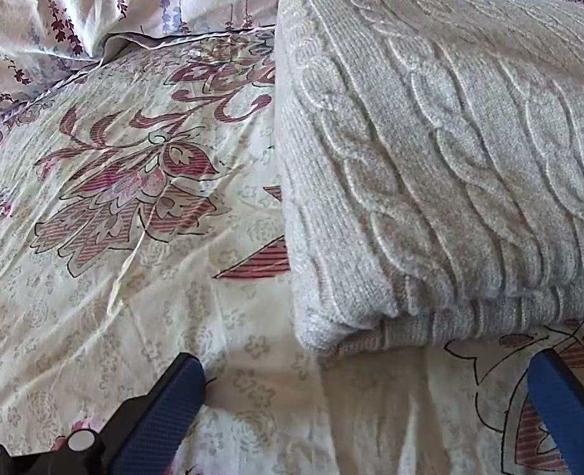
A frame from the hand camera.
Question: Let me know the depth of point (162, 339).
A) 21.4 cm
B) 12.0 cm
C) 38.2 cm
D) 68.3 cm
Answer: B

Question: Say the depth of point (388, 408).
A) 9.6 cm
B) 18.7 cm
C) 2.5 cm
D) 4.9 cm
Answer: A

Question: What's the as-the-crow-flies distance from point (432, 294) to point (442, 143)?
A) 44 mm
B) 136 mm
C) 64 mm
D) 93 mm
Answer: A

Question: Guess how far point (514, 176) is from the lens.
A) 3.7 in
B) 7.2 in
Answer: A

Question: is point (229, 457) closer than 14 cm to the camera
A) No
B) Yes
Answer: B

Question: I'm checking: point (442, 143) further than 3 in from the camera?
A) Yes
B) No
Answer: A

